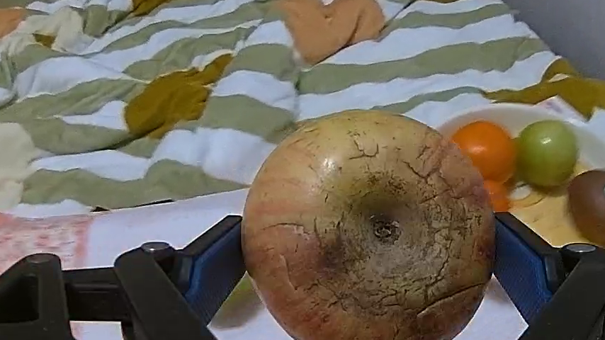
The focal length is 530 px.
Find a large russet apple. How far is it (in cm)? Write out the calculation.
Position in the image: (369, 238)
Opposite edges: (242, 235), (494, 241)
Apparent size = sqrt((494 - 242)^2 + (241 - 235)^2) = 252 px
Actual size: about 6.3 cm
Distance from the camera = focal length * actual size / apparent size = 530 * 6.3 / 252 = 13.2 cm
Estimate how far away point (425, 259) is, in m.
0.121
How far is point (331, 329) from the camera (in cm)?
11.7
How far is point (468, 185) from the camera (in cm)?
13.2
